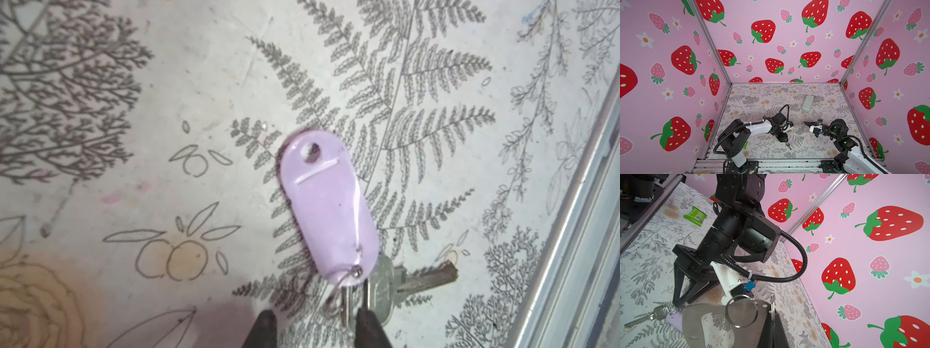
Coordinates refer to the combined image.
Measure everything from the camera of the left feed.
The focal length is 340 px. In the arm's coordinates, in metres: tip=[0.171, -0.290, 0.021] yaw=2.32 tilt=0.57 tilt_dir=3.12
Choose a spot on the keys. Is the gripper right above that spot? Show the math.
Keys: pixel (328, 203)
Where the gripper would land: (295, 303)
Error right in the picture ≈ 0.010 m
Error up in the picture ≈ 0.029 m
Picture right, in the arm's axes = (cos(yaw), sin(yaw)) = (cos(2.32), sin(2.32)) = (-0.681, 0.732)
Picture up, in the arm's axes = (-sin(yaw), cos(yaw)) = (-0.732, -0.681)
Move = error right · picture right + error up · picture up = 0.010 · (-0.681, 0.732) + 0.029 · (-0.732, -0.681) = (-0.028, -0.012) m
Target = tip + move = (0.171, -0.290) + (-0.028, -0.012) = (0.143, -0.302) m
Length of the move = √((-0.028)² + (-0.012)²) = 0.030 m
Lined up (within 0.02 m)? 0.030 ≥ 0.02, so no
